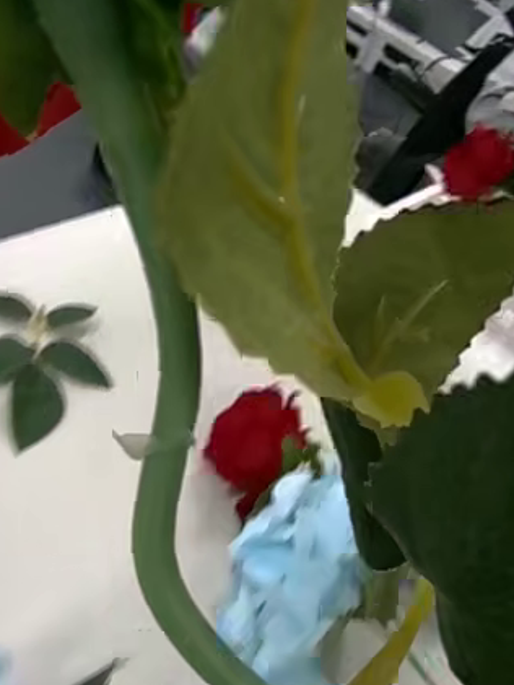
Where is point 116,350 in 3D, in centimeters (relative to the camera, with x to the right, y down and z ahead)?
(-11.7, 0.8, 54.0)

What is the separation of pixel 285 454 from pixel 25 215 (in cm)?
183.4

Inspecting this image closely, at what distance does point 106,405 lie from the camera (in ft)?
1.60

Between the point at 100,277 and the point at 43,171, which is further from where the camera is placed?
the point at 43,171

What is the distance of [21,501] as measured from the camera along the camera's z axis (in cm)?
40.0

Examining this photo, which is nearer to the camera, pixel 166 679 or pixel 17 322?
pixel 166 679

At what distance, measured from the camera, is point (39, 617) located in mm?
348

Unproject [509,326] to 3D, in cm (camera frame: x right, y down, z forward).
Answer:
(33.9, -2.2, 84.2)

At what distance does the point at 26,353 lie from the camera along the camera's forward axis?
1.612 feet

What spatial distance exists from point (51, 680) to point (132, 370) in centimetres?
25.7

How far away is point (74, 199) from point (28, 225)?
0.26 metres

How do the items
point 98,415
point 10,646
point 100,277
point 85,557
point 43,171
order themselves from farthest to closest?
point 43,171 → point 100,277 → point 98,415 → point 85,557 → point 10,646

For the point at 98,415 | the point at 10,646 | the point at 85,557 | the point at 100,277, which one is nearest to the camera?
the point at 10,646

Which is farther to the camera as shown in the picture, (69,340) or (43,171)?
(43,171)

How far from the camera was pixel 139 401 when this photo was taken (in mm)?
507

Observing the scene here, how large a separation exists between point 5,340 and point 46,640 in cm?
23.6

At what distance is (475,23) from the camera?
285.0cm

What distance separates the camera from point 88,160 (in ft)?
8.09

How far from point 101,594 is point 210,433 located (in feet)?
0.44

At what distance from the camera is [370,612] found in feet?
1.13

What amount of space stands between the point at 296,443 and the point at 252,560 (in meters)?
0.10

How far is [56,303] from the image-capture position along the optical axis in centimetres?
55.7

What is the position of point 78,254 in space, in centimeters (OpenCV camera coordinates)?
(-16.8, -8.2, 62.4)
